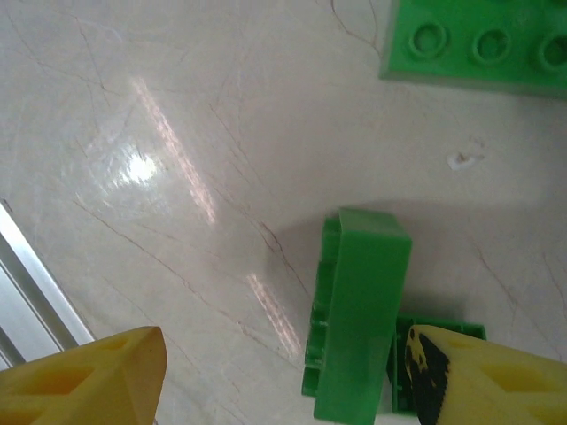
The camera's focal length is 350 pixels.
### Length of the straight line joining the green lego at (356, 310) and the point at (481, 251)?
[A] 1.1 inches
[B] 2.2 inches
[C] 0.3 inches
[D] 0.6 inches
B

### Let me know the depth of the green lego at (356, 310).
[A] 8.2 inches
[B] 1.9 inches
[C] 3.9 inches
C

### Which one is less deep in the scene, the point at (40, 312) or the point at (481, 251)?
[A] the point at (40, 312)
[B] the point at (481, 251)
B

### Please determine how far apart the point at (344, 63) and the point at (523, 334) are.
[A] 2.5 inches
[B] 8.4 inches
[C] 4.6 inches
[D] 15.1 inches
C

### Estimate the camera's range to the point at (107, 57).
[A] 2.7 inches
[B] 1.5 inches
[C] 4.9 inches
C

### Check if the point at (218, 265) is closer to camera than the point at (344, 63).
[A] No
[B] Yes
A

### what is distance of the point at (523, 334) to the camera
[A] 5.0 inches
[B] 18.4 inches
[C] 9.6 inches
A

